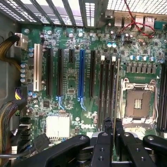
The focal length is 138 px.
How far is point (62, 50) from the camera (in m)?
0.253
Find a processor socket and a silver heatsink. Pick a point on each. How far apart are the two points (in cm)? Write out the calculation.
Processor socket: at (138, 103), depth ≈ 27.9 cm
Silver heatsink: at (58, 126), depth ≈ 26.3 cm
Offset across the image ≈ 16.4 cm
Depth offset = 27.9 - 26.3 = 1.6 cm
Distance = √(offset across the image² + depth offset²) = √(16.4² + 1.6²) = 16.5 cm
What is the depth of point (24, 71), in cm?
25.0
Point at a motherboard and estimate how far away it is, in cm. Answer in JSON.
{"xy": [72, 81], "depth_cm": 26.8}
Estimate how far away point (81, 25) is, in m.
0.252
